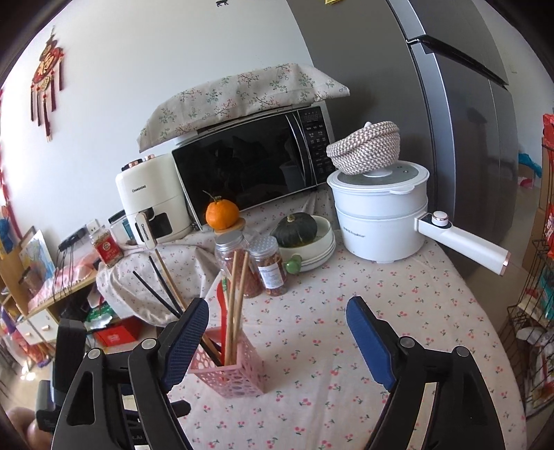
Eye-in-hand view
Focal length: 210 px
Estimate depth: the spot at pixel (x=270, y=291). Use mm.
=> Depth: 448 millimetres.
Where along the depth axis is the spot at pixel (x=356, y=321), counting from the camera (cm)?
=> About 9.9 centimetres.
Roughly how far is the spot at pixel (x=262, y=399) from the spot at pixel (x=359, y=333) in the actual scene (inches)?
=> ~10.1 inches
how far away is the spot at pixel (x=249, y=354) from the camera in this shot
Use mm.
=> Depth: 270 millimetres.
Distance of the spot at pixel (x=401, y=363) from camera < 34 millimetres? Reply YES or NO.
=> NO
